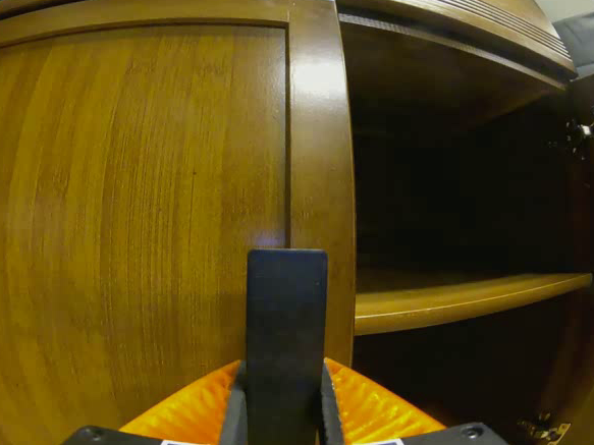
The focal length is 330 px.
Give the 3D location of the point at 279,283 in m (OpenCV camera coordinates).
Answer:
(-0.006, 0.025, 0.113)

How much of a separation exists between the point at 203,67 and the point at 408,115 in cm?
26.5

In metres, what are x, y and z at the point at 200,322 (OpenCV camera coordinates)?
(-0.045, 0.055, 0.144)

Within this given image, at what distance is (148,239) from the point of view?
0.462 ft

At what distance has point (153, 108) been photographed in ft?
0.46

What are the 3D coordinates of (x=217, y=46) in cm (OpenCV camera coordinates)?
(-4.1, -10.7, 14.7)

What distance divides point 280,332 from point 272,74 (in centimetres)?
13.9

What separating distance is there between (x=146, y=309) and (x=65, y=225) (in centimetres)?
6.2

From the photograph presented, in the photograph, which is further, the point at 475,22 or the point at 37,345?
the point at 475,22

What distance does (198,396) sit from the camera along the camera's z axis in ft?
0.33

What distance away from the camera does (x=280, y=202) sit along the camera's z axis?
153 millimetres

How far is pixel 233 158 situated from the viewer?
149 millimetres

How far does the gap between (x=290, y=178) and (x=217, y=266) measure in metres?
0.06

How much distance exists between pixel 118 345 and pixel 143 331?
0.69 inches

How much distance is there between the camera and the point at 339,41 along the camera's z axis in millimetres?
161

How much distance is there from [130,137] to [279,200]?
81mm

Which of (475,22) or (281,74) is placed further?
(475,22)

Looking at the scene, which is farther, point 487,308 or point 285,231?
point 487,308

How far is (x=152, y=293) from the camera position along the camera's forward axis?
0.14 metres

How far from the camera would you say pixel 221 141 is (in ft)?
0.48

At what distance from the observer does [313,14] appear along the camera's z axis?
0.16m
